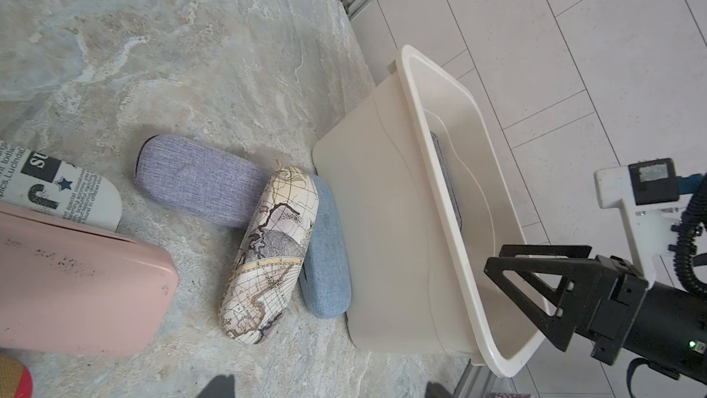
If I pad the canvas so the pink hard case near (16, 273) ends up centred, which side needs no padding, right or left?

right

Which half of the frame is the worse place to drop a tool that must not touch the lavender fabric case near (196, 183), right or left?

left

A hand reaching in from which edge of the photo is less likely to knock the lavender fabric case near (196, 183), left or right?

right

